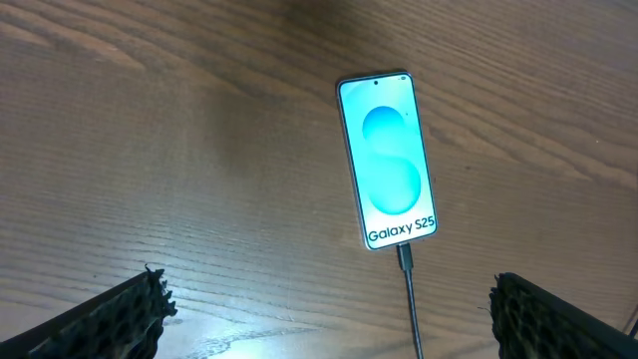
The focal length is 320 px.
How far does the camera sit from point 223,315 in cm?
25.5

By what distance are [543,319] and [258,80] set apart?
23.7 centimetres

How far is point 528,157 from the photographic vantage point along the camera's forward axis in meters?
0.325

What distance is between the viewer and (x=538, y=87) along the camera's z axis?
12.88 inches

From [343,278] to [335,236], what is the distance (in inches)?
1.47

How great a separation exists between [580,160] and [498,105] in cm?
11.9

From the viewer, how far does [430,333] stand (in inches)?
11.84

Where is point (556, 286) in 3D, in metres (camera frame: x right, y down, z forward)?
(0.247, 0.112, 0.337)

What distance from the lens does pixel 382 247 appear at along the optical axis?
0.280 metres

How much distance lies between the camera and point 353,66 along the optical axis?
0.277 metres

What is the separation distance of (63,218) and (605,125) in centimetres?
51.6

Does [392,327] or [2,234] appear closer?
[2,234]

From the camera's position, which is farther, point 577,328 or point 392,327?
point 392,327

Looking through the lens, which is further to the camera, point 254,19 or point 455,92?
point 455,92

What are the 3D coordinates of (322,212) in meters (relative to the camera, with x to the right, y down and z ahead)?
(0.001, 0.028, 0.272)

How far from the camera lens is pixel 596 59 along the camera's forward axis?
0.346m

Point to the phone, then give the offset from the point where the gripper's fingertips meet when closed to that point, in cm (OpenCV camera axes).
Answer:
(387, 159), offset (5.7, -5.2, 18.2)

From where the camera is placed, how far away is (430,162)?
29.7 cm
